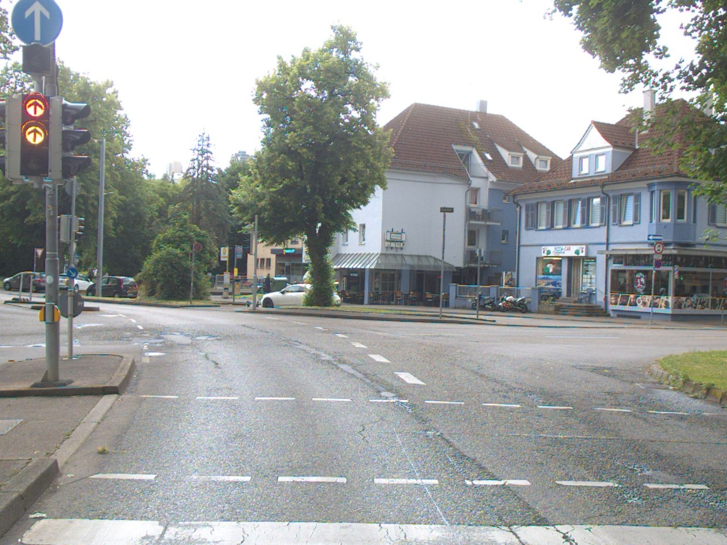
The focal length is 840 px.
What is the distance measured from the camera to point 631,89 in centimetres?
1855

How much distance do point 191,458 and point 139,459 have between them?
0.45 metres

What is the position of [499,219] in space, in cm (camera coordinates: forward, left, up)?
(6102, -989, 370)

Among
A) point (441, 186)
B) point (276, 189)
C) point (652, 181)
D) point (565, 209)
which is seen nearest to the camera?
point (276, 189)

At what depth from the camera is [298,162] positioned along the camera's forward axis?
38105mm

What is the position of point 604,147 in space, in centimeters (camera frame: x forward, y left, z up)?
(4837, -1394, 694)

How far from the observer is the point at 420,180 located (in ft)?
189

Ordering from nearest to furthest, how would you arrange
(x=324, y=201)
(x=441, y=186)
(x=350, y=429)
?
(x=350, y=429), (x=324, y=201), (x=441, y=186)

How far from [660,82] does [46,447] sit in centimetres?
1329

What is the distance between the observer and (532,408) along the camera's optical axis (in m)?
10.1

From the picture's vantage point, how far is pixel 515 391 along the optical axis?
1178cm

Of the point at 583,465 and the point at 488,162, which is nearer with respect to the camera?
the point at 583,465

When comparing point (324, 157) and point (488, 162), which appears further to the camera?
point (488, 162)

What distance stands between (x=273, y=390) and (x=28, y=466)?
5.30 m

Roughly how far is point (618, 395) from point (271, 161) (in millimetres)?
25286

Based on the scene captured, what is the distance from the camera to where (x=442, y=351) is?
17905mm

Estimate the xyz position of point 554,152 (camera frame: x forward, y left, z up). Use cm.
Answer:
(6616, -1510, 901)

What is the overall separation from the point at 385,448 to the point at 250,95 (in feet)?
97.6

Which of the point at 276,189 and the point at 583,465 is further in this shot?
the point at 276,189

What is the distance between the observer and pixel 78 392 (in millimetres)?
10138

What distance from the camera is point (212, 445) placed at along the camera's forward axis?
7388 millimetres

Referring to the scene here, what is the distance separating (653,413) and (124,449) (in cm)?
637

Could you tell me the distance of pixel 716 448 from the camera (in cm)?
789
